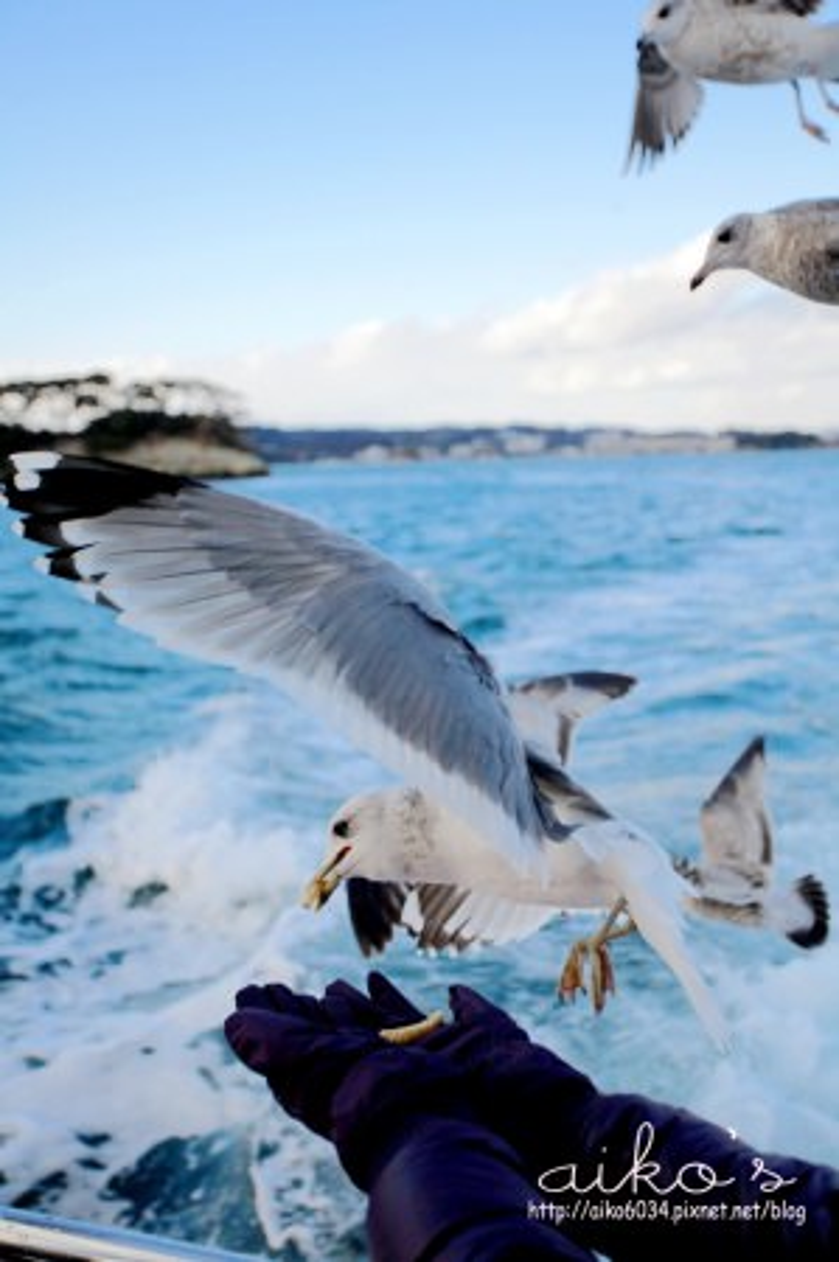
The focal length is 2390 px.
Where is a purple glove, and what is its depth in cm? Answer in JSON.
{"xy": [343, 1072], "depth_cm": 175.3}
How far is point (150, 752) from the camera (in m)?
2.19
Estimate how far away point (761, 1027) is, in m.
1.94
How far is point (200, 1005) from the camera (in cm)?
202.0
